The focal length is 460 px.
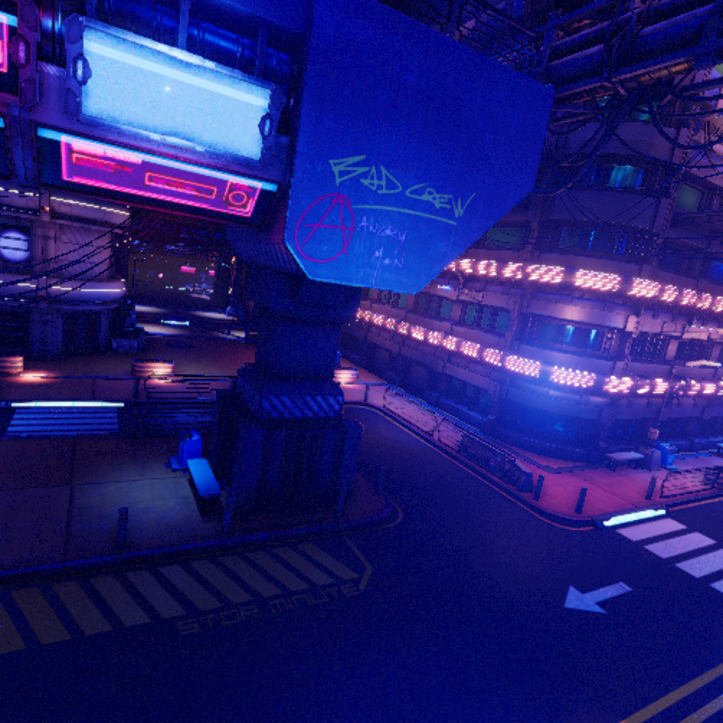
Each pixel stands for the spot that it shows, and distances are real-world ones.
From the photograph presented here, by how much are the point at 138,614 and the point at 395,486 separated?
10.3 meters

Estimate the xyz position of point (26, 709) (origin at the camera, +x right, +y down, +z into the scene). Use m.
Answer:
(-5.58, 5.78, 7.51)

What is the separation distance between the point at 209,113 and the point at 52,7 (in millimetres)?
2870

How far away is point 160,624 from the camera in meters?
9.67

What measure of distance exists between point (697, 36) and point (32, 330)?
31.0 metres

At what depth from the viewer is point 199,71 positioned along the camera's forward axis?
8.53m

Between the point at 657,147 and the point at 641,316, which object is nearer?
the point at 657,147

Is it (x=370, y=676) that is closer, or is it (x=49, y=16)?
(x=49, y=16)

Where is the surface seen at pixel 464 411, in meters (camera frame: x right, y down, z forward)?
(6.09, 2.96, 27.66)

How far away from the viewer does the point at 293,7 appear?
9309 millimetres

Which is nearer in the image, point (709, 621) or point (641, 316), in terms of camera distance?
point (709, 621)

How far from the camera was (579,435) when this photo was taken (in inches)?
953

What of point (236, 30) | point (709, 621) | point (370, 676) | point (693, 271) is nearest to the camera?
point (370, 676)

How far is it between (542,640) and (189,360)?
2648 cm

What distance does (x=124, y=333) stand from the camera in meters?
35.4

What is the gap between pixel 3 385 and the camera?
68.9 ft

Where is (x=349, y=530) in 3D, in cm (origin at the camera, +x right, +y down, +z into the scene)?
(-41, 530, 1443)

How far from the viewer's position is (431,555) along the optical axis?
13.9 m

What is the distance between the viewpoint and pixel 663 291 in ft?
72.4

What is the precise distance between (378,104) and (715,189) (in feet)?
74.0

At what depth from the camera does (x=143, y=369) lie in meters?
25.7

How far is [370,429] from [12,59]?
19.7 m

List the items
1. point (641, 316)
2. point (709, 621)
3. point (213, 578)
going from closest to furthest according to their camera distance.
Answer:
1. point (213, 578)
2. point (709, 621)
3. point (641, 316)
